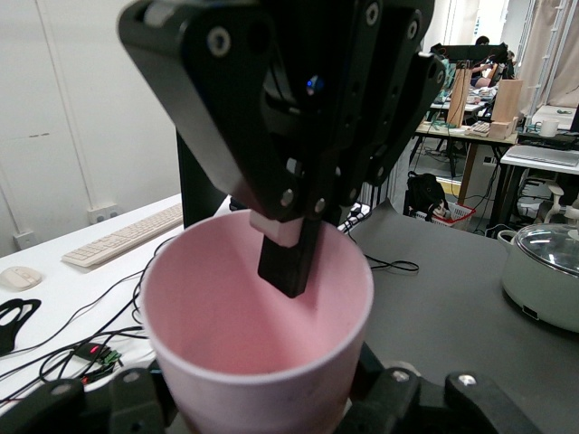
Between the point at (552, 348) and the point at (212, 266), the one lying at greater depth is the point at (552, 348).
Relative to the point at (333, 306), the point at (555, 276) is further back by fifty-two centimetres.
Relative to the camera, the point at (70, 171) sits at a depth of one hundred ninety-nine centimetres.
